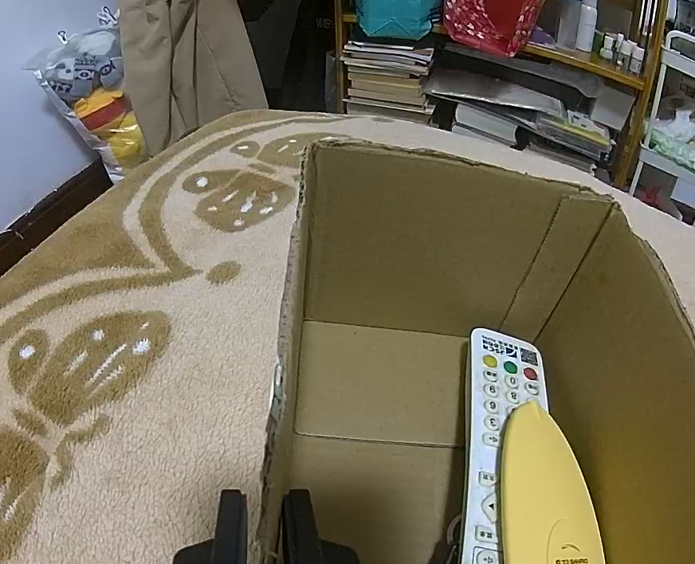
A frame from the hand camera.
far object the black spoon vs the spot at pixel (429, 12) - not in the image
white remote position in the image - (489, 446)
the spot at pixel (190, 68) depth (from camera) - 38.5 inches
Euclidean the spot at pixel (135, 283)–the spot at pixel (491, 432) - 9.5 inches
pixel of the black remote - not in this picture
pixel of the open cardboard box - (667, 464)
